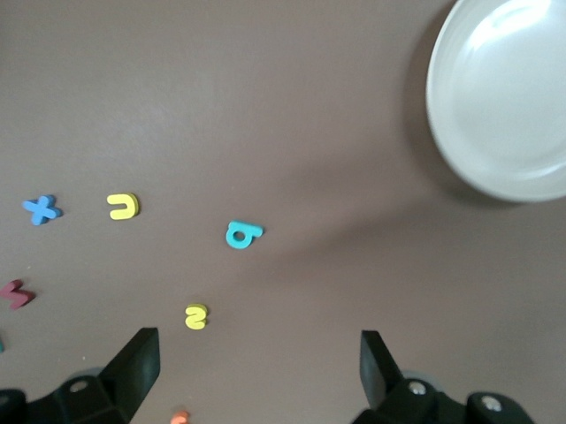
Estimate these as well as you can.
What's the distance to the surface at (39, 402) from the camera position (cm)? approximately 10.7 centimeters
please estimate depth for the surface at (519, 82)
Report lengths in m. approximately 0.294 meters
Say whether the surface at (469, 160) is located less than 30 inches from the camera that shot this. yep
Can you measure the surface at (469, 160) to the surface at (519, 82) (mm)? approximately 78 millimeters
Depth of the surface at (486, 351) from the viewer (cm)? approximately 35.6 centimeters
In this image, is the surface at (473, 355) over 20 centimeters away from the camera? yep
